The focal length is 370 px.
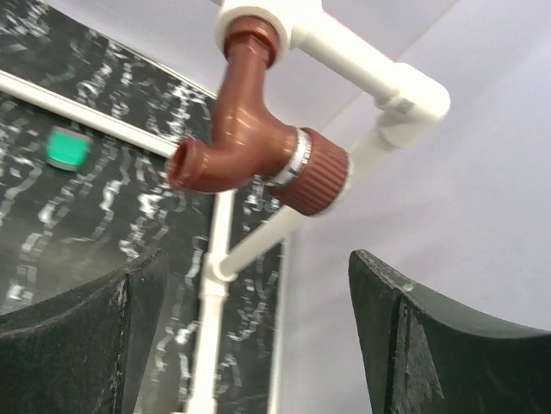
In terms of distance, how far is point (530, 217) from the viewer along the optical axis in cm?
33.0

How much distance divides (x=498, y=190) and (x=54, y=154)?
51.7 centimetres

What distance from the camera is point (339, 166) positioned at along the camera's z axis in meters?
0.168

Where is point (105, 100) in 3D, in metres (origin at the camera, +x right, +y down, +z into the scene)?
(-0.266, -0.166, 0.584)

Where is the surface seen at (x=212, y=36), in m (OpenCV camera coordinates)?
(-0.113, -0.305, 0.670)

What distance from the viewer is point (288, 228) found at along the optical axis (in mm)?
396

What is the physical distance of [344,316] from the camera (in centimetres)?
48.9

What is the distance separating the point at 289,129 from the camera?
0.532ft

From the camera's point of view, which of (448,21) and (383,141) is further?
(448,21)

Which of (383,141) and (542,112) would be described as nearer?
(383,141)

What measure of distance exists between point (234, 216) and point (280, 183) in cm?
45.7

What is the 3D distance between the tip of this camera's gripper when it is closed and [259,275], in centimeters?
44.8

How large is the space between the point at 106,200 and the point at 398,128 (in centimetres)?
39.8

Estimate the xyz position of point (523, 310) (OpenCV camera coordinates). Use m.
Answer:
(0.204, 0.086, 0.303)

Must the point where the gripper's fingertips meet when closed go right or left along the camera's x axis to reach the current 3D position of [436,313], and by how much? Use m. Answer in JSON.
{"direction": "right", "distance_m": 0.042}

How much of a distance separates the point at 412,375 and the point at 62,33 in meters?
0.714

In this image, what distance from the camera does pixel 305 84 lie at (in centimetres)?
73.1

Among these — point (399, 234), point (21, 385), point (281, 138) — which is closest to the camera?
point (21, 385)

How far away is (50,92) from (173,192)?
0.211 m

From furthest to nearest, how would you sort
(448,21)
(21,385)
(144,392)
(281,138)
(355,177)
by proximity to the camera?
(448,21) > (144,392) > (355,177) > (281,138) > (21,385)

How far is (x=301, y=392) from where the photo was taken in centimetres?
49.9

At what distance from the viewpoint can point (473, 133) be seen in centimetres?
43.0

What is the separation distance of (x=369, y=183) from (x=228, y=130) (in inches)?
17.80

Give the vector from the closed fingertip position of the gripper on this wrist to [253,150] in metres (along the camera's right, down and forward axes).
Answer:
(-0.001, -0.042, 0.000)

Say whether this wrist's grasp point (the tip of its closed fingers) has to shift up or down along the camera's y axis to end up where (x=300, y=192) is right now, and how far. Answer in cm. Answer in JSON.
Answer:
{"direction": "up", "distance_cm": 2.5}

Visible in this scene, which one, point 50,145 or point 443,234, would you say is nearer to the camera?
point 443,234

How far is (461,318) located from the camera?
7.5 cm
